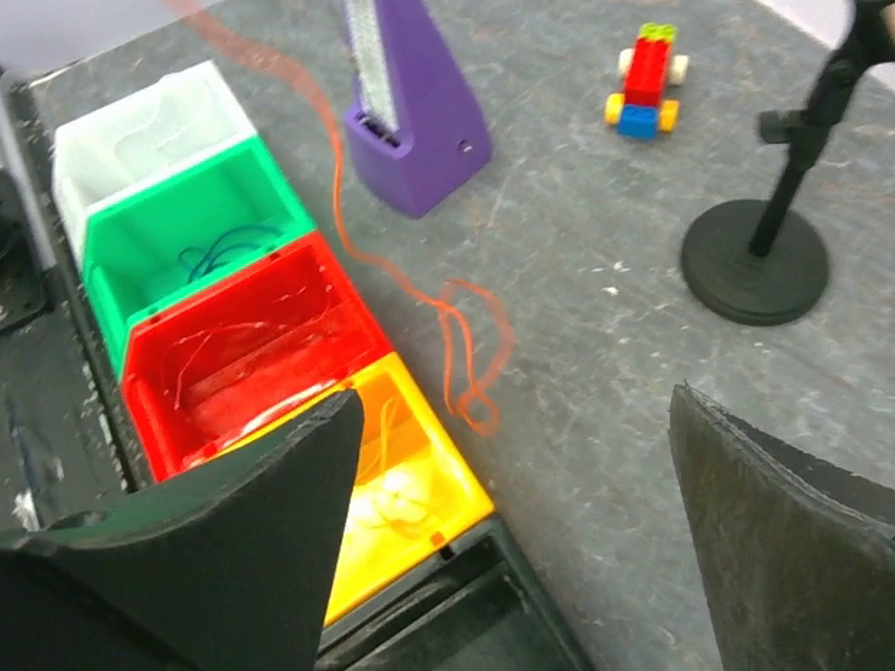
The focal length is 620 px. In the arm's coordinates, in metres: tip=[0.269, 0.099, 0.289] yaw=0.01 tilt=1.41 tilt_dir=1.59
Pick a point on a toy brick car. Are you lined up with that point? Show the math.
Toy brick car: pixel (642, 114)
Going straight down, the gripper lands at: (540, 577)
Offset right in the image ≈ 0.093 m
Offset up in the image ≈ 0.357 m
Image right, in the arm's axes = (cos(yaw), sin(yaw)) = (cos(0.01), sin(0.01)) = (1.000, 0.010)
Image up, in the arm's axes = (-sin(yaw), cos(yaw)) = (-0.010, 1.000)
Move = offset right × image right + offset up × image up = 0.093 × (1.000, 0.010) + 0.357 × (-0.010, 1.000) = (0.089, 0.358) m
Target = tip + move = (0.269, 0.099) + (0.089, 0.358) = (0.358, 0.457) m
Distance to move = √(0.089² + 0.358²) = 0.369 m
Lined up (within 0.02 m)? 0.369 ≥ 0.02, so no
